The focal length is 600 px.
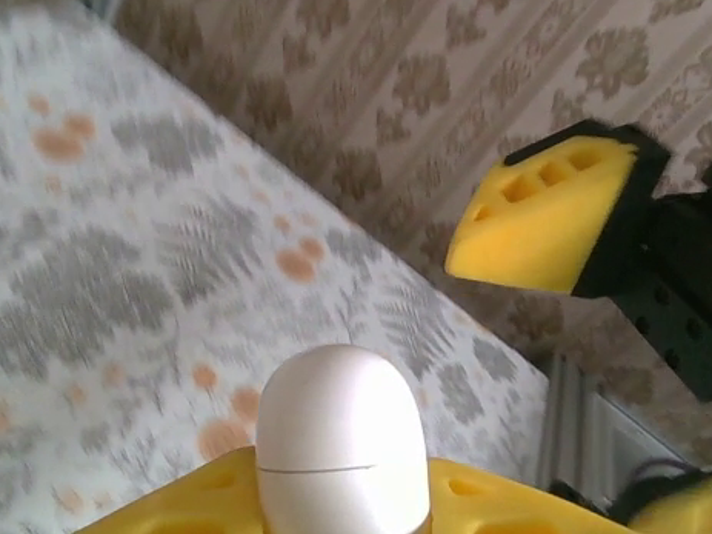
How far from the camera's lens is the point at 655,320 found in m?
0.208

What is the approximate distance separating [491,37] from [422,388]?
1.194 feet

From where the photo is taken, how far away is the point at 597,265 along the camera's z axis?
0.212 m

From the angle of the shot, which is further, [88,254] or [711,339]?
[88,254]

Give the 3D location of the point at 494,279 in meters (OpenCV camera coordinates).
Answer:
(0.045, 0.004, 0.198)

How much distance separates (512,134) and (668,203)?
475mm

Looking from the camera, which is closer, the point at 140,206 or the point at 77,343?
the point at 77,343

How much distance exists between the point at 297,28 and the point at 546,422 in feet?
1.698

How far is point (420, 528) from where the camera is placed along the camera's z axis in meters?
0.069

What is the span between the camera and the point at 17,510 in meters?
0.313

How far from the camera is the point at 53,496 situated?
327mm

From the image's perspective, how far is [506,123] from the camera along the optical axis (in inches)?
25.74

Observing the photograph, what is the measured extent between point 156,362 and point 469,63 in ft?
1.458

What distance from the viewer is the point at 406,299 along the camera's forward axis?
65.3cm

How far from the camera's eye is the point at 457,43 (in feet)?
2.084

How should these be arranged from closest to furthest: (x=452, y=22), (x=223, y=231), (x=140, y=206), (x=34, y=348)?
(x=34, y=348), (x=140, y=206), (x=223, y=231), (x=452, y=22)

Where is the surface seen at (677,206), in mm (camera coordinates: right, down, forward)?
(107, -20, 201)

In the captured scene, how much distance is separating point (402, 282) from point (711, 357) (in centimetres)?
48.4

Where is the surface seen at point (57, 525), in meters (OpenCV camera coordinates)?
(-0.163, 0.141, 0.318)

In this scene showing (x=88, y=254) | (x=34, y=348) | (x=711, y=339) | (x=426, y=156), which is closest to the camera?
(x=711, y=339)

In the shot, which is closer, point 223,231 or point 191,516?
point 191,516

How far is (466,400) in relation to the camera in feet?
1.939

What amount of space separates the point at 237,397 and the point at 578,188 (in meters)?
0.325
